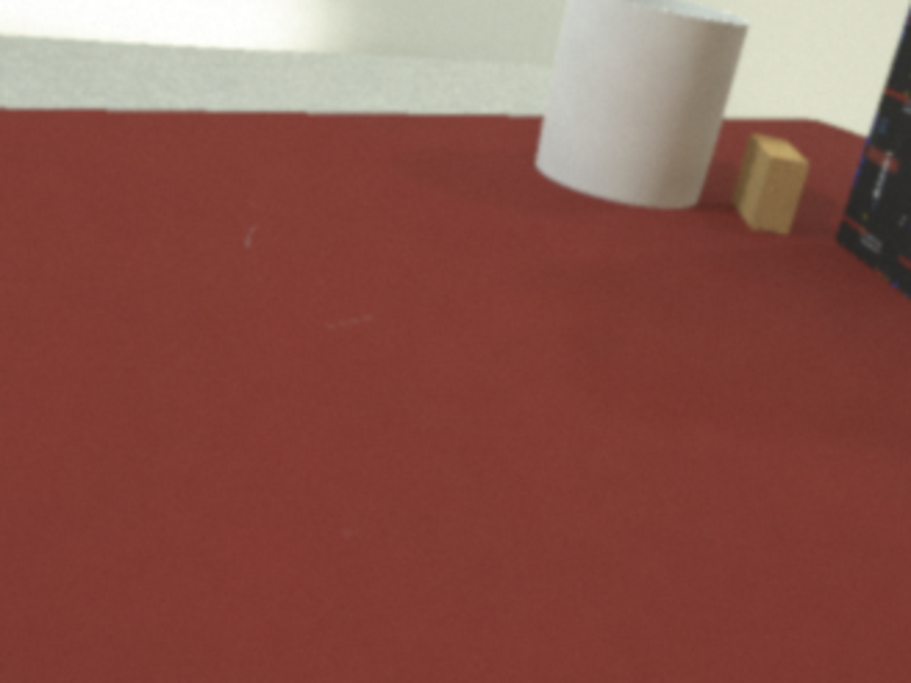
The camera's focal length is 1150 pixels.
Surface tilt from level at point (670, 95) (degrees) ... 89
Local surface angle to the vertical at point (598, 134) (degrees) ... 2
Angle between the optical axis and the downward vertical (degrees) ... 67
